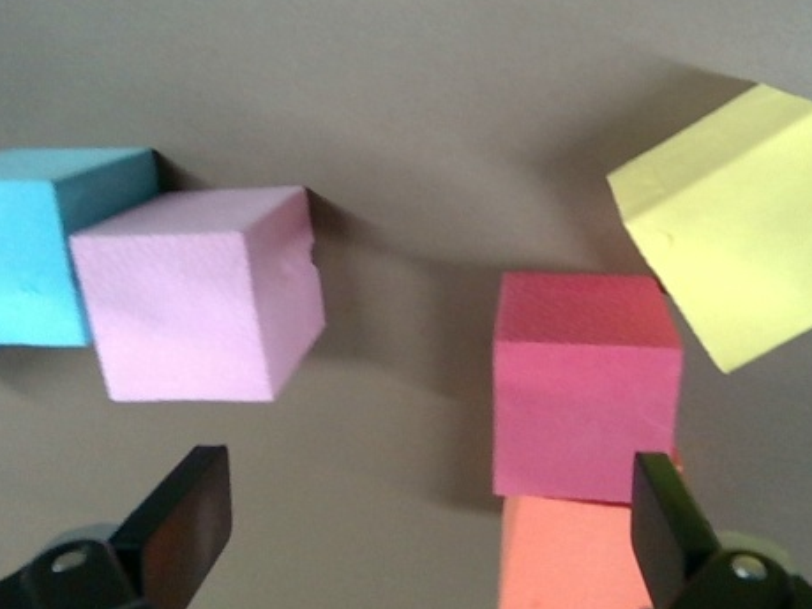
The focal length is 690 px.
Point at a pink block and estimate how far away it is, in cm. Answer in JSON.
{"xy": [200, 283], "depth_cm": 21.8}
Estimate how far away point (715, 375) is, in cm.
28.1
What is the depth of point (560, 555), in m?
0.242
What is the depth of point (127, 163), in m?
0.256
